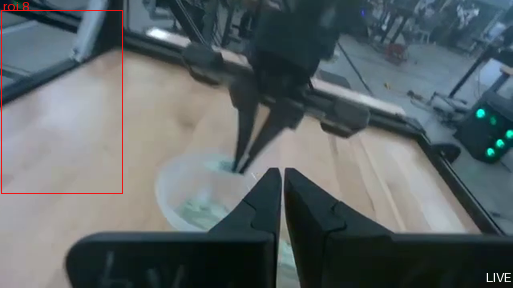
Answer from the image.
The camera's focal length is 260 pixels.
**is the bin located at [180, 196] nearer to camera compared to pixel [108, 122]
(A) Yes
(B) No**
A

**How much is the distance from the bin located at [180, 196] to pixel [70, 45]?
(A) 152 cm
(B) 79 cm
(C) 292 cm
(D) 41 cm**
D

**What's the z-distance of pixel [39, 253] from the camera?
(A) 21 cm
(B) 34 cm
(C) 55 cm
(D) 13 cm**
A

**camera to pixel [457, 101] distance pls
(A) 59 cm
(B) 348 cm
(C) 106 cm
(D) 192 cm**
B

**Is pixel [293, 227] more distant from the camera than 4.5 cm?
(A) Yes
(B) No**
A

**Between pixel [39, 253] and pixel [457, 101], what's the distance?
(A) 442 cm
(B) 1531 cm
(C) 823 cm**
A

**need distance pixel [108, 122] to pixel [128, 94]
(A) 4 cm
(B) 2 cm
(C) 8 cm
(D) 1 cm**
C

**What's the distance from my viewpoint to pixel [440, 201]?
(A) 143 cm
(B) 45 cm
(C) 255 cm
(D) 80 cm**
B

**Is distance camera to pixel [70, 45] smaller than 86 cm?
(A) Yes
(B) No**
A

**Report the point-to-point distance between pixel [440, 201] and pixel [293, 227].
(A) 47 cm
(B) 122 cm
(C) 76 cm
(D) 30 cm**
A

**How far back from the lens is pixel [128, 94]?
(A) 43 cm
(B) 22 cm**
A

